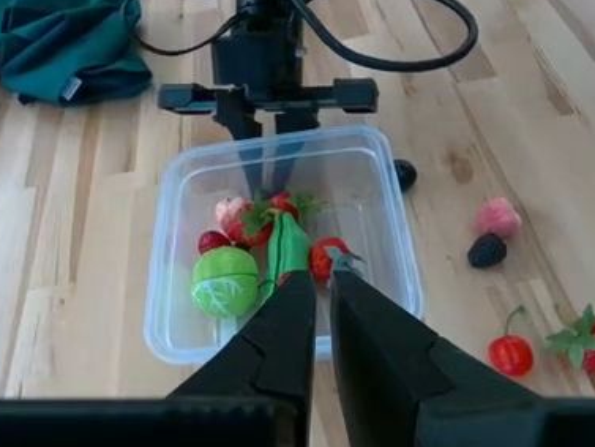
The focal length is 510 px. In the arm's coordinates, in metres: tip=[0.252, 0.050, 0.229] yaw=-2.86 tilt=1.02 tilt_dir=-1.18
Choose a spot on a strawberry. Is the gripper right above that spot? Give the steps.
Strawberry: pixel (586, 340)
Going straight down, the gripper lands: below the picture
Gap right in the picture ≈ 0.137 m
Gap up in the picture ≈ 0.076 m
Picture right, in the arm's axes = (cos(yaw), sin(yaw)) = (cos(-2.86), sin(-2.86)) = (-0.961, -0.278)
Picture up, in the arm's axes = (-sin(yaw), cos(yaw)) = (0.278, -0.961)
Move = gap right × picture right + gap up × picture up = 0.137 × (-0.961, -0.278) + 0.076 × (0.278, -0.961) = (-0.111, -0.111) m
Goal = tip + move = (0.252, 0.050) + (-0.111, -0.111) = (0.141, -0.061) m
Distance to move = √((-0.111)² + (-0.111)²) = 0.157 m
Lined up (within 0.02 m)? 0.157 ≥ 0.02, so no
